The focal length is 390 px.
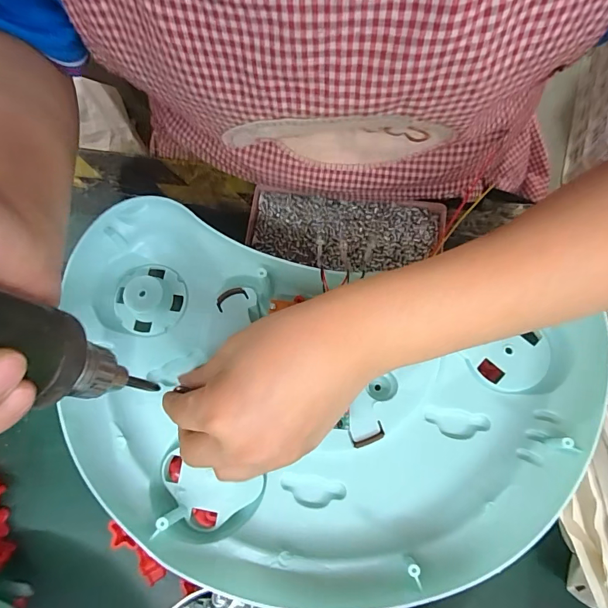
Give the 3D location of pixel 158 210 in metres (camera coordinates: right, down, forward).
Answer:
(-0.102, -0.064, 0.280)

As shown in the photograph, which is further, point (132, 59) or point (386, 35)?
point (132, 59)

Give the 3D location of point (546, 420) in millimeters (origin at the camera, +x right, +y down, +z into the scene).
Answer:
(150, 73, 239)

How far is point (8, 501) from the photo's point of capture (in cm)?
28.7

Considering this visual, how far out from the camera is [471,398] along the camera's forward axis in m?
0.258

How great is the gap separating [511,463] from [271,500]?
0.151 m

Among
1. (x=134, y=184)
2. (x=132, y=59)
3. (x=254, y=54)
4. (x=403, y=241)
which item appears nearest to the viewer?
(x=254, y=54)

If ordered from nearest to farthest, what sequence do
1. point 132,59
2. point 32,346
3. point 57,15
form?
point 32,346 < point 132,59 < point 57,15

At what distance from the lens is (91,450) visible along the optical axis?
231 millimetres

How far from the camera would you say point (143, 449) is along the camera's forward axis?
0.250 meters

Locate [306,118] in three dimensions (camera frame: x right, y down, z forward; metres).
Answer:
(0.001, -0.088, 0.196)

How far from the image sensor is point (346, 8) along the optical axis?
0.152m

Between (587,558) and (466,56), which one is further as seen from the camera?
(587,558)

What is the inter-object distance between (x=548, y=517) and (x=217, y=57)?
0.279m

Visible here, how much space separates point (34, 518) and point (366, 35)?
372mm

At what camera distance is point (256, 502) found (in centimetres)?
24.1

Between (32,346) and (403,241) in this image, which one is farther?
(403,241)

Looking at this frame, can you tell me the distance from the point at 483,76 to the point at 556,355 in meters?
0.181

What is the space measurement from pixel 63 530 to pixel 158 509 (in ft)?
0.401

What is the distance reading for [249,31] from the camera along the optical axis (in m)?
0.166

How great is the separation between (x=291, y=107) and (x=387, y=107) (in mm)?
44

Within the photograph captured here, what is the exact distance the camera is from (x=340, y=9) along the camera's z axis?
0.152 m

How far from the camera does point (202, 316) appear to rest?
282mm
